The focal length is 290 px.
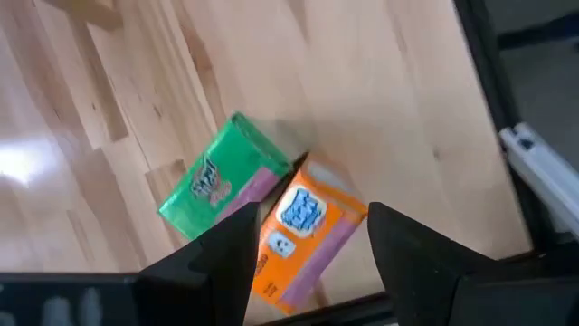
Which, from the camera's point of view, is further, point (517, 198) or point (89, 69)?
point (89, 69)

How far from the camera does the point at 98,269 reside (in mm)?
298

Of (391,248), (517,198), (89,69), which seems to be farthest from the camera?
(89,69)

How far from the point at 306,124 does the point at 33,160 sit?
0.934ft

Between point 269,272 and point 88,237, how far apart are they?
253 millimetres

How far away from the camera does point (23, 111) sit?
297 mm

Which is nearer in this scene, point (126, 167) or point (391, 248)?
point (391, 248)

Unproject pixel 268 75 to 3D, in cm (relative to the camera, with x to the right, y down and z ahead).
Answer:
(-2.1, -8.1, 26.5)

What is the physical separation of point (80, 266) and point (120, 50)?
0.734ft

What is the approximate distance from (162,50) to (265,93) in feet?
0.354

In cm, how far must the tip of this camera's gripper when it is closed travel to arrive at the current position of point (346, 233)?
3.4

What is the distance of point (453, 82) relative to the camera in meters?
0.249

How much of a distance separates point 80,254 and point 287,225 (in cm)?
27.6

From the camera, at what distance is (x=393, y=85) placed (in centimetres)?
25.4

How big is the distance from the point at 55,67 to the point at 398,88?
13.05 inches

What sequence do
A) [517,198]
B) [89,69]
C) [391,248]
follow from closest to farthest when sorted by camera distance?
[391,248] < [517,198] < [89,69]

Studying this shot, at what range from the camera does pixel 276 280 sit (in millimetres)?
141

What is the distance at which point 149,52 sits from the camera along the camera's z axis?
0.908ft

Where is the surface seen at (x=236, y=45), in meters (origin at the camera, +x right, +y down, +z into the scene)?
(-0.050, -0.109, 0.267)

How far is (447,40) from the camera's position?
0.248 m

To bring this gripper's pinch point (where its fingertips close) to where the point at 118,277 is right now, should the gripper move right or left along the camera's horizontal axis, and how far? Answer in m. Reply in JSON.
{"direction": "left", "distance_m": 0.031}

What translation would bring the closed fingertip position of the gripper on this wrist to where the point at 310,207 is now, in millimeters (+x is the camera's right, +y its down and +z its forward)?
(-1, 1, 27)

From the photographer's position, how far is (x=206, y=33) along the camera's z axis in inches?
10.58

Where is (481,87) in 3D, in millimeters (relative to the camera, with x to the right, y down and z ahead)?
(164, -67, 250)

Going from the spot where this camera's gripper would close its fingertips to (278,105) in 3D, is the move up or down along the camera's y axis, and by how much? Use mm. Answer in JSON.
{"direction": "up", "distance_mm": 73}

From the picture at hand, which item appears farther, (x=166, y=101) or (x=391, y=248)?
(x=166, y=101)

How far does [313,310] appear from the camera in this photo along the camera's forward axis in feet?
0.903
